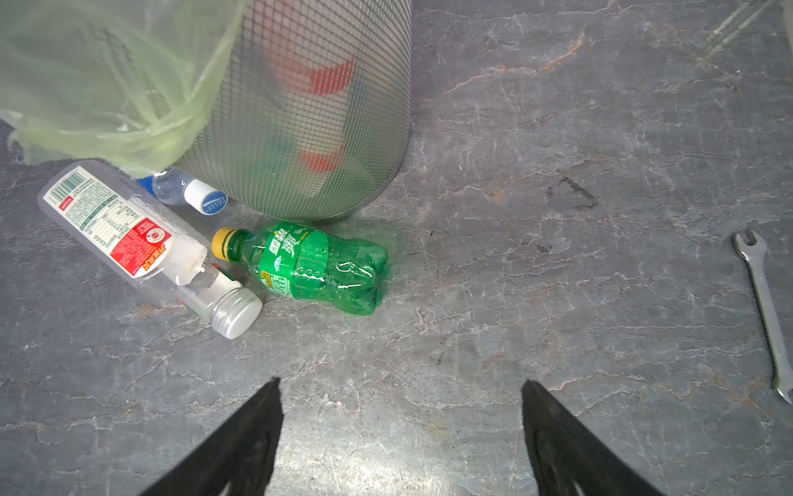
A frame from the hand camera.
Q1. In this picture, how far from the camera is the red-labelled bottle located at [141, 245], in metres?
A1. 0.237 m.

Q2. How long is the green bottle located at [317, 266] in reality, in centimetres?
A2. 16.3 cm.

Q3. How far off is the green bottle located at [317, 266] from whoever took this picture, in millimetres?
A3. 226 mm.

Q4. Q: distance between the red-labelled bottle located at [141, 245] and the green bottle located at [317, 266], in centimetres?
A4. 15.5 cm.

